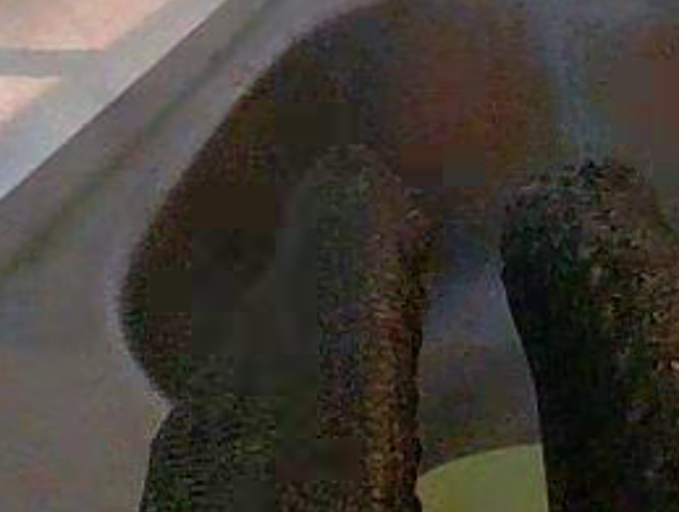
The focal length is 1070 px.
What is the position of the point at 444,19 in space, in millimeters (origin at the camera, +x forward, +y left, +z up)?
(431, -44, 100)

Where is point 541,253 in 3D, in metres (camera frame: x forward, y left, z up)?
(0.092, -0.018, 0.000)

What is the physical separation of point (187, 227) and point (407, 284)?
0.628 ft

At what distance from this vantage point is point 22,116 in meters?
0.320

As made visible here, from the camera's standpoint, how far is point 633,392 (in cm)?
7.1

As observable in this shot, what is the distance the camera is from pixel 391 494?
63 millimetres

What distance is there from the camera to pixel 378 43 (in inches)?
16.49

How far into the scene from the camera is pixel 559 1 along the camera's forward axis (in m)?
0.436

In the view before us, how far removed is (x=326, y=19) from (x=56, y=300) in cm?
22.3

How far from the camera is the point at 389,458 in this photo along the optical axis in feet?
0.211

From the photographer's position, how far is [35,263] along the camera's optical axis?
222mm

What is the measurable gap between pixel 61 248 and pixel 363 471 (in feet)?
0.577

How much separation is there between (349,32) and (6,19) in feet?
0.482

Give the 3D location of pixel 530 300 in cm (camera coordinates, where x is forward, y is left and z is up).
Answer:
(9.3, -1.7, -0.4)

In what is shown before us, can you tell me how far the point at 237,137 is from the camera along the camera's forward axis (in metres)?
0.316

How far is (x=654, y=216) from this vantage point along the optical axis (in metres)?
0.088
